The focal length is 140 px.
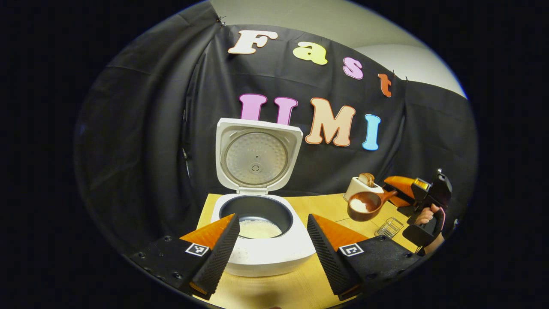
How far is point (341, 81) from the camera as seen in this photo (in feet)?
2.142

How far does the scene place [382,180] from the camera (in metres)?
0.786

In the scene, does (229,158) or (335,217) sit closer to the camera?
(229,158)

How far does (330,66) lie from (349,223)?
3.258 feet

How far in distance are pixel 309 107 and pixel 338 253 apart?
732 mm

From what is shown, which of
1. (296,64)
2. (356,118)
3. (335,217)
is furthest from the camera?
(356,118)

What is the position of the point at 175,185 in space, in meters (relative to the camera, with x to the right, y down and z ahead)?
(-0.486, 0.155, 0.533)

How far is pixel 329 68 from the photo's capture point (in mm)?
626

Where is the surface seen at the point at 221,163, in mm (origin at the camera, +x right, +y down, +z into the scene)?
(-144, 18, 352)

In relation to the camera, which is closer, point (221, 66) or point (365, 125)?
point (221, 66)

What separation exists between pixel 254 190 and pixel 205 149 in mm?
377

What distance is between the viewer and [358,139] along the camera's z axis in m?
0.764

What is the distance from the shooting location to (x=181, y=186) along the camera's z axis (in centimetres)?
58.3

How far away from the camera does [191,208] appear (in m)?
0.647

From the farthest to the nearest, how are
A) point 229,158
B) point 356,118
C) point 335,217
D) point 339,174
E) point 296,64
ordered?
point 339,174, point 356,118, point 296,64, point 335,217, point 229,158

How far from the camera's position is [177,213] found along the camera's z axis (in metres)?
0.547

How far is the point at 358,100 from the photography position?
0.687 metres

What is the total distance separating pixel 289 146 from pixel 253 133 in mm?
101

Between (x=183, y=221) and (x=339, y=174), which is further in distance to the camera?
(x=339, y=174)

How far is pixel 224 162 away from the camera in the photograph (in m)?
0.350

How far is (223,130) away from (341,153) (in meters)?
0.716

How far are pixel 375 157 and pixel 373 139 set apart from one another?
14.9 cm

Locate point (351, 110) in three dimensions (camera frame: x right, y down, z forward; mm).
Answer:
(472, -331, 697)
